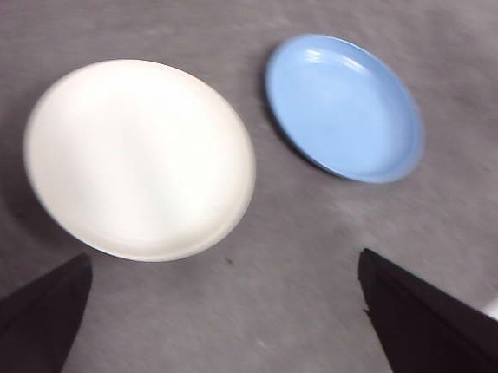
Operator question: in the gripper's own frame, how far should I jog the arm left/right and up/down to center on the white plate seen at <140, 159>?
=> left 9 centimetres, down 5 centimetres
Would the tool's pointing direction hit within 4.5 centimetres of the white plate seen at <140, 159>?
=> no
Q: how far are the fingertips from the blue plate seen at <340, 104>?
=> 41 centimetres
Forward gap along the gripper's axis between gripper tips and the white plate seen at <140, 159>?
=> 26 centimetres
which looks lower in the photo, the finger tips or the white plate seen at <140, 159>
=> the finger tips
